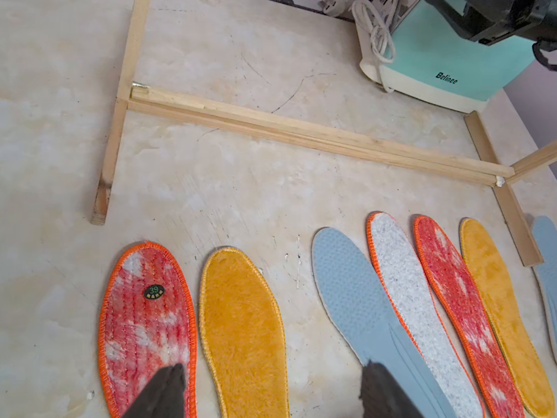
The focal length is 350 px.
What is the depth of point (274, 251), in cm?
38.7
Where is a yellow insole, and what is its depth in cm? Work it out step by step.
Position in the image: (240, 314)
Edges: (216, 387), (286, 378)
Size in the image = sqrt((286 - 216)^2 + (387 - 378)^2) = 71 px
Physical size: about 6.4 cm
Depth = focal length * physical size / size in the image = 350 * 6.4 / 71 = 31.5 cm
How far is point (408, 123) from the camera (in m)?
0.593
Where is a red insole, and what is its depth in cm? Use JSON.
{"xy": [447, 272], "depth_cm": 45.9}
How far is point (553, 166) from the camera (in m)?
0.781
